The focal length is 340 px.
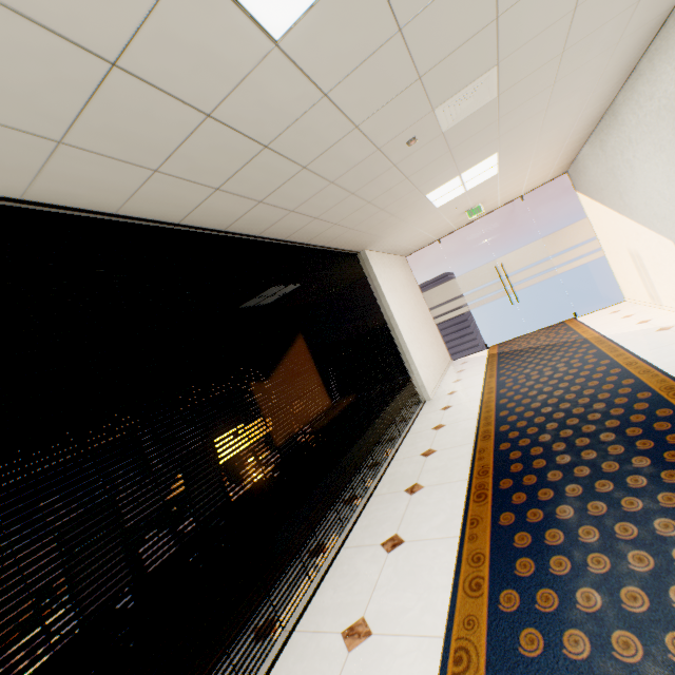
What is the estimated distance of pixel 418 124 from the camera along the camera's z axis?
2811mm

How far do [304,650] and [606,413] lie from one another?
10.3 ft

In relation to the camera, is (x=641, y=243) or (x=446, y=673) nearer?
(x=446, y=673)

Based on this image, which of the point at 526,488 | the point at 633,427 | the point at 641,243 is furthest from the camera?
the point at 641,243

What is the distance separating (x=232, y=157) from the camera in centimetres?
222

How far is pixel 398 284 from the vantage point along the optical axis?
7.27 m

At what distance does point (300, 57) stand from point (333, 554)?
11.3 feet

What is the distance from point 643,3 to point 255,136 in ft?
10.1

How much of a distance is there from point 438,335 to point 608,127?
5030mm

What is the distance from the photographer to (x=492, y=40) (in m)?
2.19

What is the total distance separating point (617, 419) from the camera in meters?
2.96

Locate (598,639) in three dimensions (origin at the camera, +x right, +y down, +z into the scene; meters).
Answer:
(1.11, 1.28, 1.43)

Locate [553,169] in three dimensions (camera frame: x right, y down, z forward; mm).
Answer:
(4109, -3205, 6430)

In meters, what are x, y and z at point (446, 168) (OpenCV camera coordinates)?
(1.30, -2.02, 4.03)

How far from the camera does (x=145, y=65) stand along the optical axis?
1.42 meters

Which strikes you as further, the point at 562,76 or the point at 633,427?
the point at 562,76

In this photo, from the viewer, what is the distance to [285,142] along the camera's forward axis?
2.30m

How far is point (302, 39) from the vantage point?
162 centimetres

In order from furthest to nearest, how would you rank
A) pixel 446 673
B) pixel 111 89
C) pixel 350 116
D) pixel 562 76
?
pixel 562 76
pixel 350 116
pixel 446 673
pixel 111 89

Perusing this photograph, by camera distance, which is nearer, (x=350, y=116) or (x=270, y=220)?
(x=350, y=116)

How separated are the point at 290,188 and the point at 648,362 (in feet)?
14.1

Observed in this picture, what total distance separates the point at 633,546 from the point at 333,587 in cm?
186

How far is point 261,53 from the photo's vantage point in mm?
1594
